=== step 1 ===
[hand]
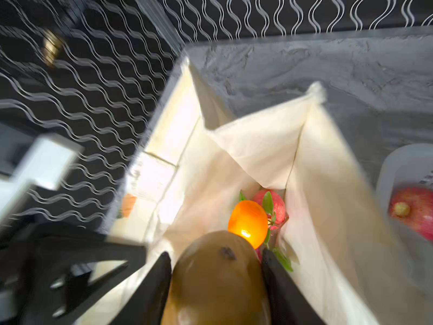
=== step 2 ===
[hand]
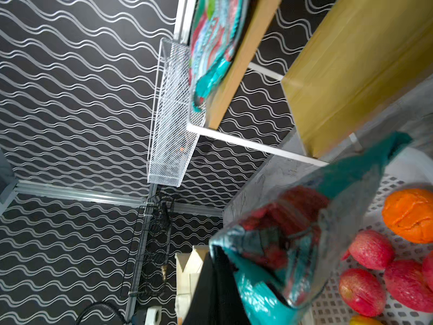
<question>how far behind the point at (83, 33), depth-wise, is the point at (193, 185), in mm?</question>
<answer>485 millimetres.</answer>
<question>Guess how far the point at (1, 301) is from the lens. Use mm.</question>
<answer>Roughly 590 millimetres.</answer>
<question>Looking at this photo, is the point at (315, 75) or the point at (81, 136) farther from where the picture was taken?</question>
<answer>The point at (81, 136) is further.</answer>
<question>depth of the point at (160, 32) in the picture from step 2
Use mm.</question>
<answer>Depth: 400 millimetres.</answer>
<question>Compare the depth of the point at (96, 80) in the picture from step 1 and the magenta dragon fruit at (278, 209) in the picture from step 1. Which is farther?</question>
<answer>The farther one is the point at (96, 80) in the picture from step 1.</answer>
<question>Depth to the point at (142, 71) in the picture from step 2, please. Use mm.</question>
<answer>Roughly 468 millimetres.</answer>
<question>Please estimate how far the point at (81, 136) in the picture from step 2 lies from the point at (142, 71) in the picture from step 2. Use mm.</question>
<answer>About 349 millimetres, straight-line.</answer>
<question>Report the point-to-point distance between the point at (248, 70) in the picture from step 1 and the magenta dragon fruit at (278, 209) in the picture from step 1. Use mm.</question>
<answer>My estimate is 350 millimetres.</answer>
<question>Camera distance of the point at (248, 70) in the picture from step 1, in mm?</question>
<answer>474 millimetres, roughly.</answer>
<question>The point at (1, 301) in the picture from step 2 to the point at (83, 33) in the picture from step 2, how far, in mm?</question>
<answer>Looks like 820 millimetres.</answer>
